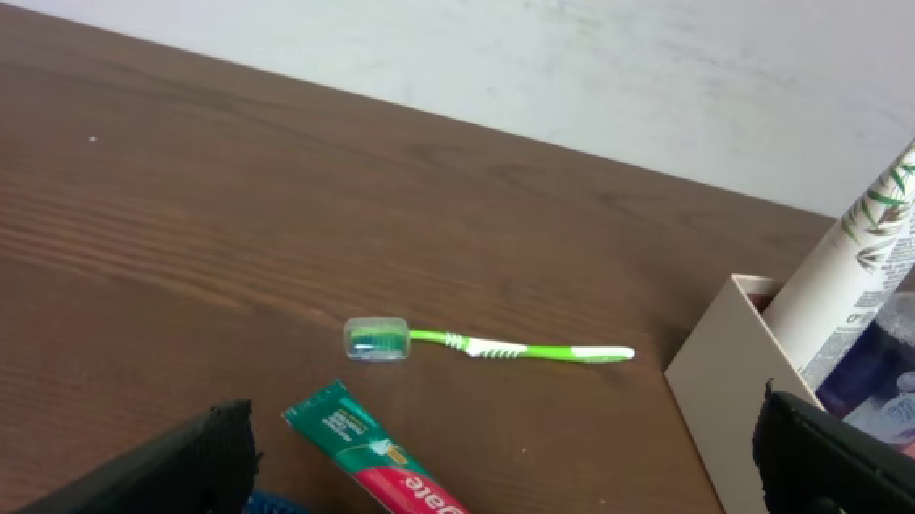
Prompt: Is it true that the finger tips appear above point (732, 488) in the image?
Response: Yes.

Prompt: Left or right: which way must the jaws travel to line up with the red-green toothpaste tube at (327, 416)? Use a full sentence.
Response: In the photo, the red-green toothpaste tube at (327, 416) is found to the left of the gripper.

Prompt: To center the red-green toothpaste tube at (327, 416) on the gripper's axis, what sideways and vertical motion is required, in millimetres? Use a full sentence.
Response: The in-plane displacement from the gripper axis to the red-green toothpaste tube at (327, 416) amounts to 83 millimetres to the left and 120 millimetres down.

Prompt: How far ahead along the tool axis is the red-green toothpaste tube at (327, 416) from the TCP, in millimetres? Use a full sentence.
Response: Along the tool axis, the red-green toothpaste tube at (327, 416) sits beyond the tool tip by 122 millimetres.

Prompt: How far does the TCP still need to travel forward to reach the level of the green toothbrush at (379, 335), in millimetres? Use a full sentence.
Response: Along the gripper's pointing direction, the green toothbrush at (379, 335) lies ahead of the fingertips by 179 millimetres.

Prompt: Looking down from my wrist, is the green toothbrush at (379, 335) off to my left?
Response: Yes

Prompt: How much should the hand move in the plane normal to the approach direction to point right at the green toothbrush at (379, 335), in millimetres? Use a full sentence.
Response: Aligning the claw with the green toothbrush at (379, 335) in the end effector's frame takes 68 millimetres to the left and 114 millimetres down.

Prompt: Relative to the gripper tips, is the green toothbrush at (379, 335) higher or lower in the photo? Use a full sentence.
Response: In the photo, the green toothbrush at (379, 335) appears higher than the gripper tips.

